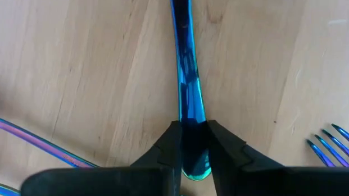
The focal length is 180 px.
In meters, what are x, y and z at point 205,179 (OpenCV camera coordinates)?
(0.016, 0.043, 0.095)

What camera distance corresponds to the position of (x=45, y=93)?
9.3cm

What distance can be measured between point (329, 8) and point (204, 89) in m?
0.073

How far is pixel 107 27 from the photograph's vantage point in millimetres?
91

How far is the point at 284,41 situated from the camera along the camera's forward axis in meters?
0.090

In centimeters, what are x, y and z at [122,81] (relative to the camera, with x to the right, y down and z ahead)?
(-2.6, -0.8, 9.2)

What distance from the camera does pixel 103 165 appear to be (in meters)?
0.095

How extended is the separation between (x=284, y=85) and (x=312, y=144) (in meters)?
0.035

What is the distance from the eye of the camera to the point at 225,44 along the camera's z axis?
9.1 cm

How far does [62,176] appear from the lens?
0.035 m

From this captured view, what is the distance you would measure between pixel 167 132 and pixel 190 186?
1.26 inches

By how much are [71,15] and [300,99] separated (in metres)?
0.123

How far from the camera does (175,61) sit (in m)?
0.092

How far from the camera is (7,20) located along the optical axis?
9.1cm

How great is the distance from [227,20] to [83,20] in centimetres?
7.1

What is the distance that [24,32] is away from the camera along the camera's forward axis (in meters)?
0.091

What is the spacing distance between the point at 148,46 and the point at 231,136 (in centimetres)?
5.9

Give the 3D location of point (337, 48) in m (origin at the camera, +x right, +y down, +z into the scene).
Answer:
(0.082, -0.025, 0.090)
